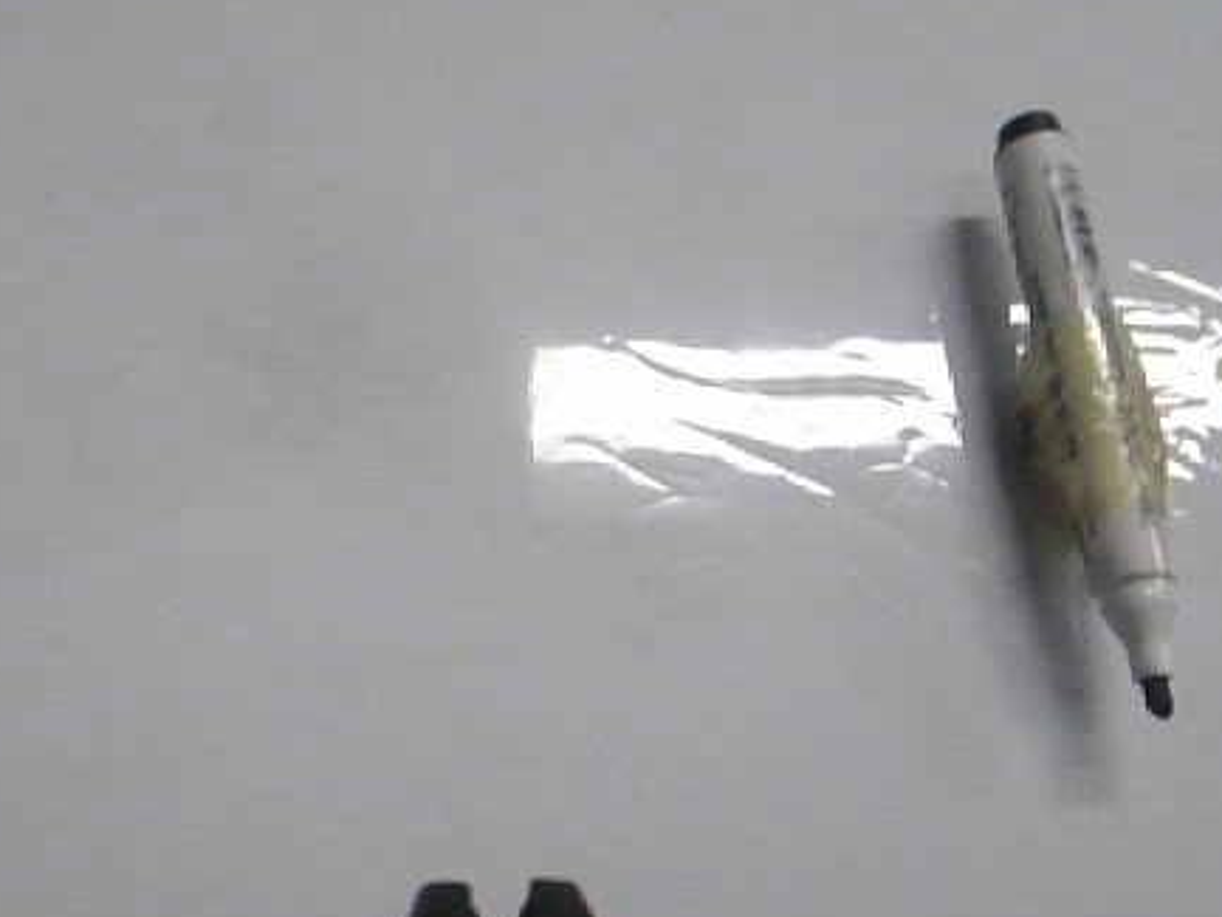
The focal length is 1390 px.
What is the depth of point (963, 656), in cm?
27.8
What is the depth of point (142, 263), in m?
0.294
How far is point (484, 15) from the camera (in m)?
0.325
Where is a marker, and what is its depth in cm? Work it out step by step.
Location: (1090, 410)
Endpoints: (999, 136), (1170, 668)
Span in the image = √((1170 - 999)² + (668 - 136)²) = 559 px
Physical span ≈ 11.8 cm
Depth = focal length × physical span / span in the image = 1390 × 11.8 / 559 = 29.3 cm
